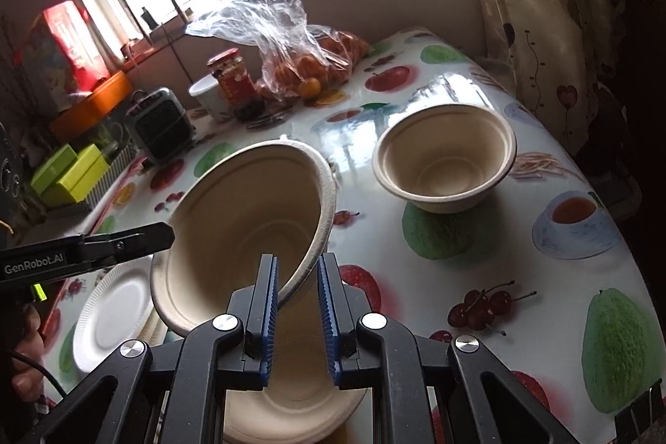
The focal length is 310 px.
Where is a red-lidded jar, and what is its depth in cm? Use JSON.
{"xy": [229, 70], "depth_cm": 51.1}
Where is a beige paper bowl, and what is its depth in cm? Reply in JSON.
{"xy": [270, 197], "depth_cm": 20.5}
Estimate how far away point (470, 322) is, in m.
0.167
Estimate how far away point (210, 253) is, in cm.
20.3
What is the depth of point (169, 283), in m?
0.171
